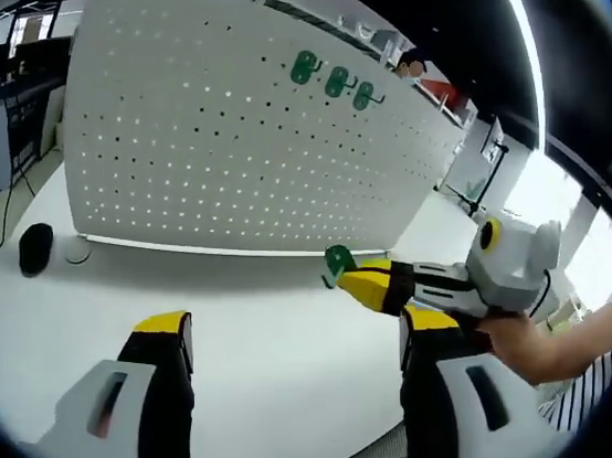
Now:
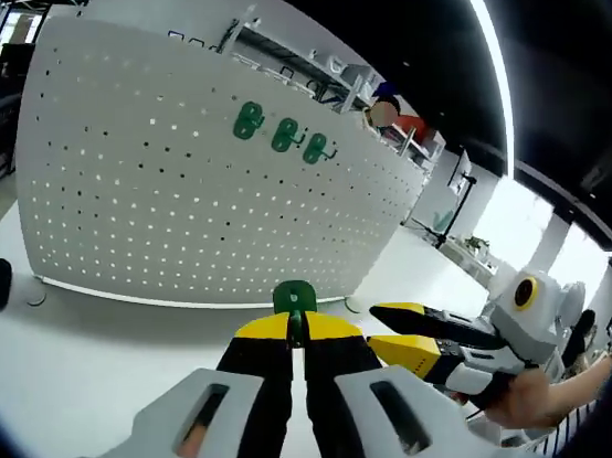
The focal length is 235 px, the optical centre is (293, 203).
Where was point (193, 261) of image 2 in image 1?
[248, 204]
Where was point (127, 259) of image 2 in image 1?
[176, 206]
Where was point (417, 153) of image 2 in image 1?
[450, 118]
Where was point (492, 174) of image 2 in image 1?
[523, 147]
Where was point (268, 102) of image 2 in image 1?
[321, 51]
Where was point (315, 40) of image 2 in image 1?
[342, 8]
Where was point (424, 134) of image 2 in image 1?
[456, 102]
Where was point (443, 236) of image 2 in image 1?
[475, 205]
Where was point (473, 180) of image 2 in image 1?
[505, 149]
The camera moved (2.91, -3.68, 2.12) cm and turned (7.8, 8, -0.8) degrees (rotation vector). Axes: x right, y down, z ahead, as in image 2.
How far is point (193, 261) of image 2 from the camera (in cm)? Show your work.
Same point in image 1: (248, 204)
Lens distortion: too large to triangulate
Depth ≈ 31.1 cm
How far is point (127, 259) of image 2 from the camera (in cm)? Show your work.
Same point in image 1: (176, 206)
Lens distortion: too large to triangulate
Depth ≈ 25.9 cm
